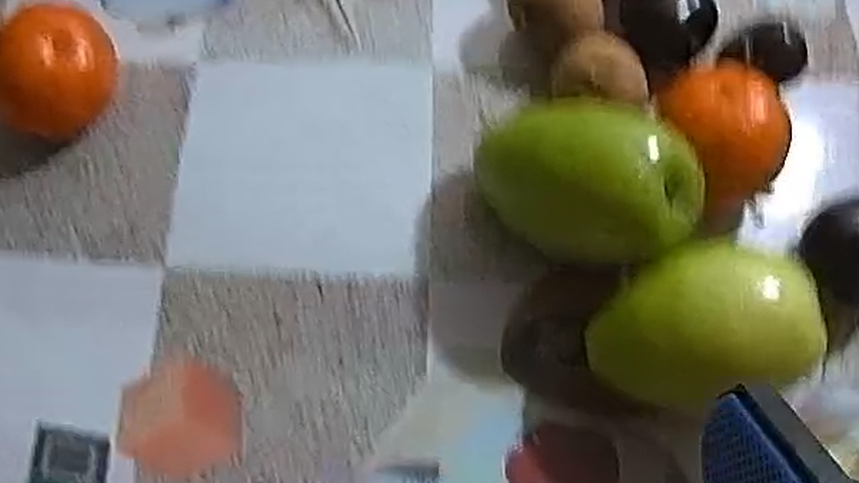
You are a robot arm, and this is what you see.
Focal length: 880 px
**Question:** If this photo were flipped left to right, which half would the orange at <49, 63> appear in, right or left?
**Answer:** right

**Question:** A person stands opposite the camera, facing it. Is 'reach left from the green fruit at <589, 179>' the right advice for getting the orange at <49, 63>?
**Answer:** no

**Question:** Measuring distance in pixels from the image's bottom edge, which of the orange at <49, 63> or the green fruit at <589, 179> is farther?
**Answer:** the orange

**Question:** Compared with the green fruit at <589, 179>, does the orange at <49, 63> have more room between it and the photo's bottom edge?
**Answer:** yes

